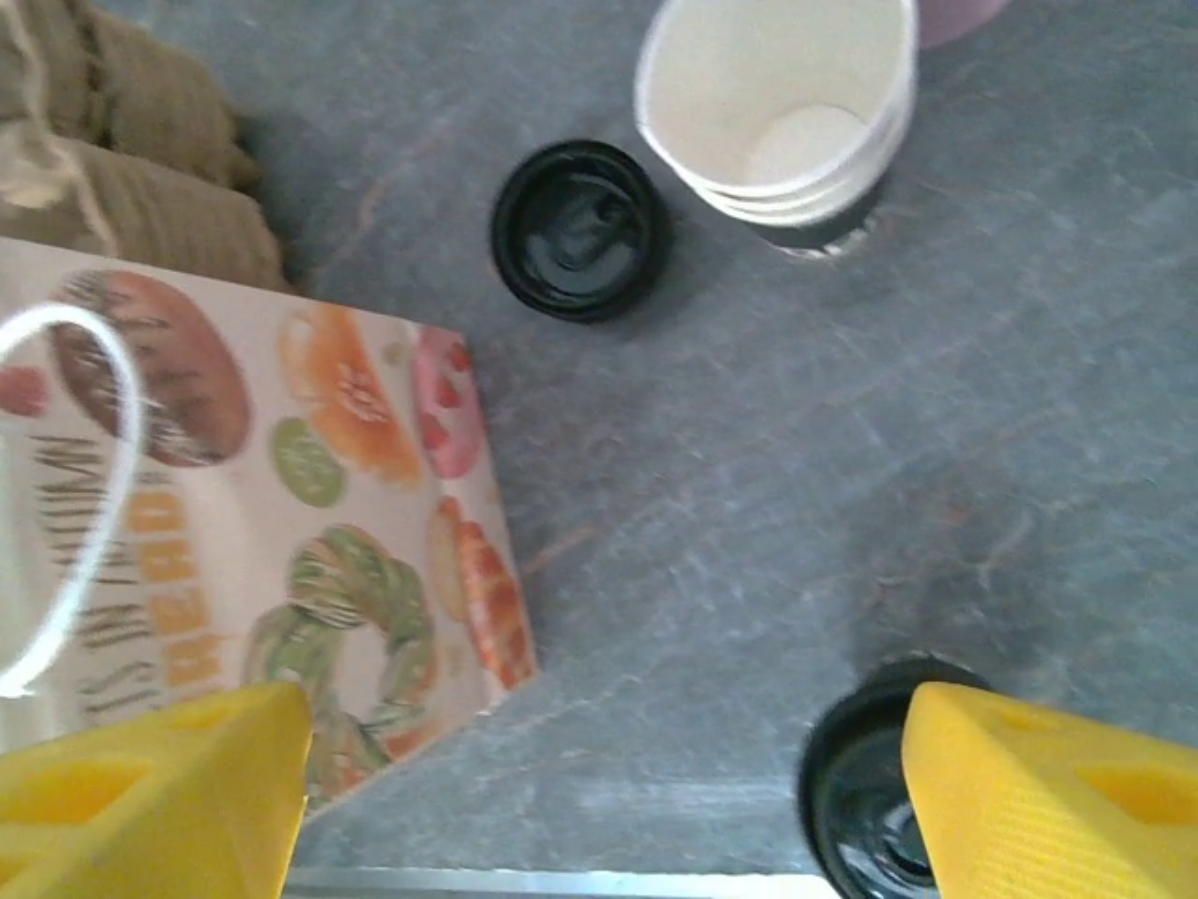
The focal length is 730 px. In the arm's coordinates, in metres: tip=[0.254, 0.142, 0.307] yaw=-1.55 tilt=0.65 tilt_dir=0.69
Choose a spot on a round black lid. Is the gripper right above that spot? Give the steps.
Round black lid: pixel (581, 225)
Where the gripper would land: (860, 536)
Gap right in the image ≈ -0.133 m
Gap up in the image ≈ 0.161 m
Image right, in the arm's axes = (cos(yaw), sin(yaw)) = (cos(-1.55), sin(-1.55)) = (0.021, -1.000)
Image up, in the arm's axes = (-sin(yaw), cos(yaw)) = (1.000, 0.021)
Move = gap right · image right + gap up · image up = -0.133 · (0.021, -1.000) + 0.161 · (1.000, 0.021) = (0.158, 0.136) m
Target = tip + move = (0.254, 0.142) + (0.158, 0.136) = (0.412, 0.278) m
Distance to move = √(0.158² + 0.136²) = 0.208 m
Lined up (within 0.02 m)? 0.208 ≥ 0.02, so no
